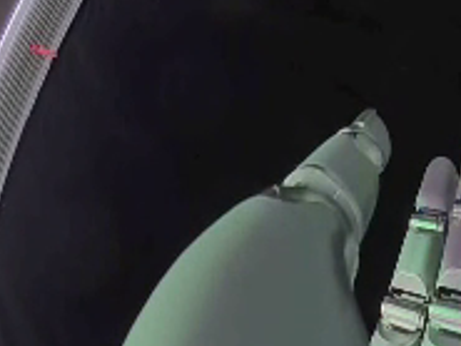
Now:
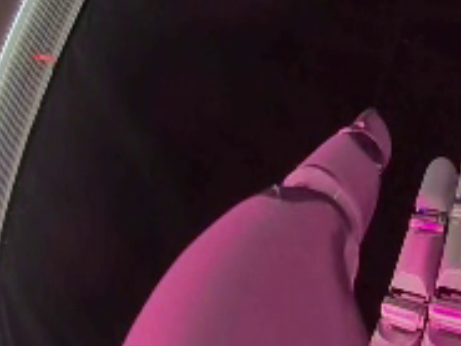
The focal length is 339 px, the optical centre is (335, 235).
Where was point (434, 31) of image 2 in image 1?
[430, 56]
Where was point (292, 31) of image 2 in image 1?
[291, 45]
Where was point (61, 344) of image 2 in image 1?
[49, 338]
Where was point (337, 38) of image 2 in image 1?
[335, 56]
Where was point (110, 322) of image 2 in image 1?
[100, 320]
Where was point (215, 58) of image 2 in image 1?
[214, 66]
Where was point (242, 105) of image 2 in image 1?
[239, 116]
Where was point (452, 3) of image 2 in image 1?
[449, 30]
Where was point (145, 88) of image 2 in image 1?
[143, 89]
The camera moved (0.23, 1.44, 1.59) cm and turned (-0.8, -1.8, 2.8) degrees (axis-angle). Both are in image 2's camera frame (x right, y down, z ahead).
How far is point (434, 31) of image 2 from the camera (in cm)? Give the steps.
In image 1: (430, 56)
Lens distortion: too large to triangulate
Depth ≈ 59.1 cm
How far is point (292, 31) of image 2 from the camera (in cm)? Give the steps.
In image 1: (291, 45)
Lens distortion: too large to triangulate
Depth ≈ 67.5 cm
